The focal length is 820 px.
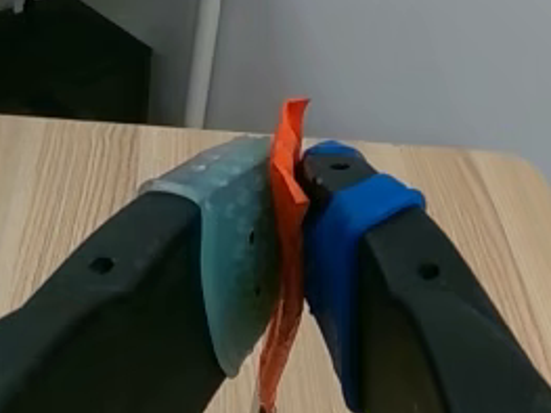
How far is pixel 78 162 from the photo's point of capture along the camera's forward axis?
71.5 centimetres

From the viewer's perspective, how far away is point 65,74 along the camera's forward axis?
122.2 cm

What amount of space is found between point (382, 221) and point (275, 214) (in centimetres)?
2.3

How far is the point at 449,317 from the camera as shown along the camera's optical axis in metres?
0.080

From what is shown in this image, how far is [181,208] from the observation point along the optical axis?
0.101m

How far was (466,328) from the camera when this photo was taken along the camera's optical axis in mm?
78

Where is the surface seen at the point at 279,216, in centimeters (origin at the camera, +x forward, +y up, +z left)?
(11.9, -0.1, -0.1)

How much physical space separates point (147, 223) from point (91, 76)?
46.45 inches

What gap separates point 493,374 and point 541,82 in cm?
96.5

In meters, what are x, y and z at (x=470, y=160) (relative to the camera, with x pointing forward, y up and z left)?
(0.790, 0.045, -0.191)

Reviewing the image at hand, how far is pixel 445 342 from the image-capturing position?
0.076 meters

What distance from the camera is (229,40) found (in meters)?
1.337

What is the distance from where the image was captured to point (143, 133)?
753 mm

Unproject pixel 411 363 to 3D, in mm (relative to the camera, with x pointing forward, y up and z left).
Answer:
(80, -15, -13)

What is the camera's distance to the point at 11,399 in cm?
7.1
